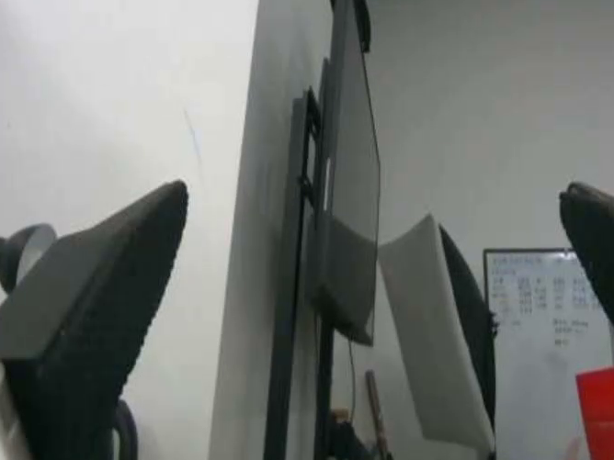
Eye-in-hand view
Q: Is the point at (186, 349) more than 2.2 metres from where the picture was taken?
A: Nope
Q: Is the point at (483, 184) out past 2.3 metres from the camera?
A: Yep
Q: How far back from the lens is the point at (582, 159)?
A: 2.73 metres
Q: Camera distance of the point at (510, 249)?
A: 2.72 metres
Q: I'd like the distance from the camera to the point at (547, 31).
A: 2.92 metres
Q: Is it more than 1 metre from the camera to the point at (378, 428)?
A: Yep
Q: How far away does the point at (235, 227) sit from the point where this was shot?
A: 0.97 metres
